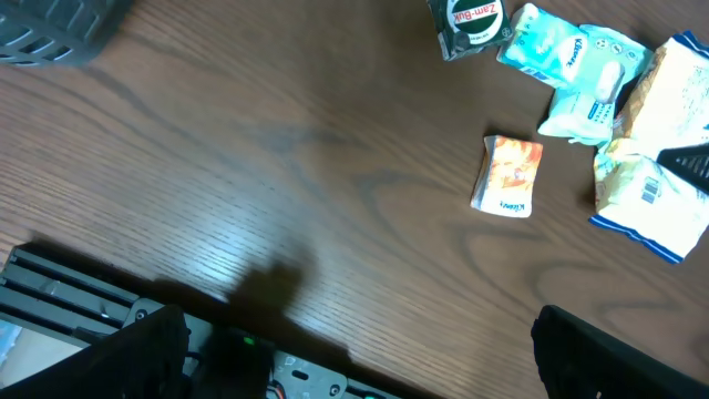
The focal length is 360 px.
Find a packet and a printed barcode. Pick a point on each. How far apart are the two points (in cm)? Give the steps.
Packet: pixel (513, 155), depth ≈ 33.4 cm
Printed barcode: pixel (650, 188), depth ≈ 35.4 cm
Offset in the image plane ≈ 15.0 cm
Depth offset = 35.4 - 33.4 = 2.0 cm
Total distance = sqrt(offset in the image plane^2 + depth offset^2) = sqrt(15.0^2 + 2.0^2) = 15.1 cm
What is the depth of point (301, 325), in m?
0.349
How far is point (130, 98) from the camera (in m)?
0.312
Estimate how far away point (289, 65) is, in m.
0.330
